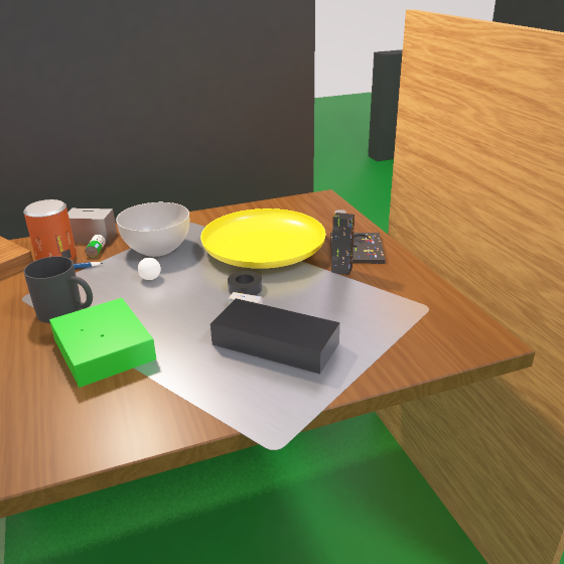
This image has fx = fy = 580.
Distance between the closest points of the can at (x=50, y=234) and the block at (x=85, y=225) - 39 millimetres
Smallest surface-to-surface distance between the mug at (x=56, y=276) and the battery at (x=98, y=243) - 152 millimetres
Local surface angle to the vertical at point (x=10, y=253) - 88 deg
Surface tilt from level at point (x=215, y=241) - 24 deg
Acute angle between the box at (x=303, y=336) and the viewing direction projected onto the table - 65 deg
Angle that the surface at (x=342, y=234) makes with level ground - 90 deg
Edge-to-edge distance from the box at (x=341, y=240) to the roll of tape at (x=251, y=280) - 132 millimetres
